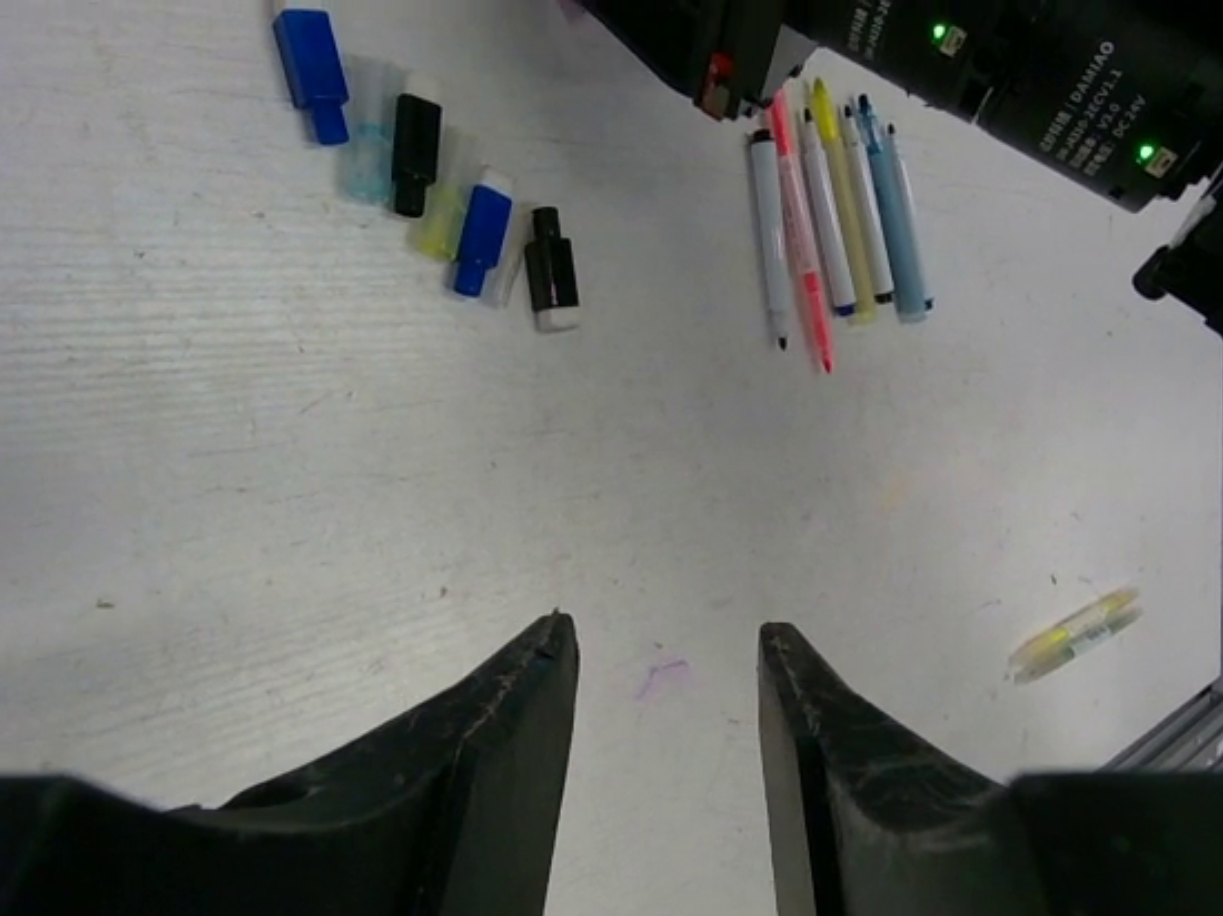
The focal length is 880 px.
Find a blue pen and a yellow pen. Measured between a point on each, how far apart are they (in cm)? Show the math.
Blue pen: at (912, 301), depth ≈ 42.1 cm
Yellow pen: at (828, 121), depth ≈ 37.5 cm
Difference across the image ≈ 8.1 cm
Depth difference = 42.1 − 37.5 = 4.6 cm
Straight-line distance = √(difference across the image² + depth difference²) = √(8.1² + 4.6²) = 9.3 cm
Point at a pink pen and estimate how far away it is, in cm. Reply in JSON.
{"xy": [792, 187], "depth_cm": 36.4}
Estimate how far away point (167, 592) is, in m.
0.238
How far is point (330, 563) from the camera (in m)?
0.266
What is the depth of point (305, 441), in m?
0.258
